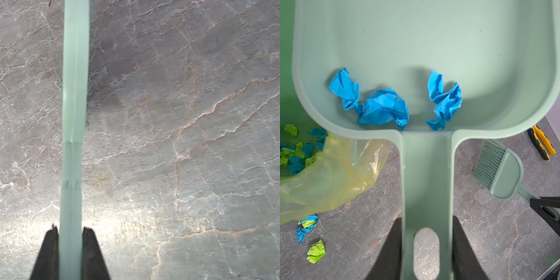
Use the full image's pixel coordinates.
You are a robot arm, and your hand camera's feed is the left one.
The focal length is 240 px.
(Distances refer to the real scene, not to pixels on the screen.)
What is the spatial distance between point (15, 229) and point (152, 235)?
133 mm

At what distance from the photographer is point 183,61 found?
0.718 ft

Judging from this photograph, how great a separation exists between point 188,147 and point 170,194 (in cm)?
4.2

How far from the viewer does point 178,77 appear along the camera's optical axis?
220mm

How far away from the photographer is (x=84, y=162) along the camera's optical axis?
0.737 ft

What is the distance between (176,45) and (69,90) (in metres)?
0.15

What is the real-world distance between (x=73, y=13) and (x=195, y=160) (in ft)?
0.57

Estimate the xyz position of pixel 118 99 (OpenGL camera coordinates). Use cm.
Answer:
(-2.0, 3.5, -21.9)

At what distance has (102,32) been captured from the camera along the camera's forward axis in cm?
21.1

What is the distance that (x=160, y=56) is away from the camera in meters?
0.22

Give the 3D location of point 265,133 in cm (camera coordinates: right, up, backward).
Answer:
(9.5, 0.7, -23.1)

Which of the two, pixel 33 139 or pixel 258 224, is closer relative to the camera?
pixel 33 139

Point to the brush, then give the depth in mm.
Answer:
(76, 50), 84 mm

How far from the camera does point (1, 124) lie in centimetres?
21.5

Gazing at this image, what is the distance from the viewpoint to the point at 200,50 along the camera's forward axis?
8.61 inches

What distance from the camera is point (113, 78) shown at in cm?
21.7
